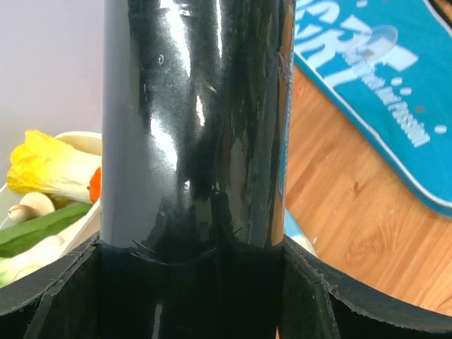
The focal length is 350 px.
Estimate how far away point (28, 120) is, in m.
0.635
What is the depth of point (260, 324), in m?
0.115
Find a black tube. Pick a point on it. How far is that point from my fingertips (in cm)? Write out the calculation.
Where the fingertips would meet: at (191, 239), depth ≈ 14.9 cm
Black tube: at (199, 52), depth ≈ 9.4 cm
Forward = object depth - fingertip depth = 9.4 - 14.9 = -5.5 cm
Right of the fingertips ≈ 0.3 cm
Down from the fingertips ≈ -5.7 cm
Straight-line distance = √(forward² + right² + down²) = √((-5.5)² + 0.3² + (-5.7)²) = 7.9 cm
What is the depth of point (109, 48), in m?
0.107
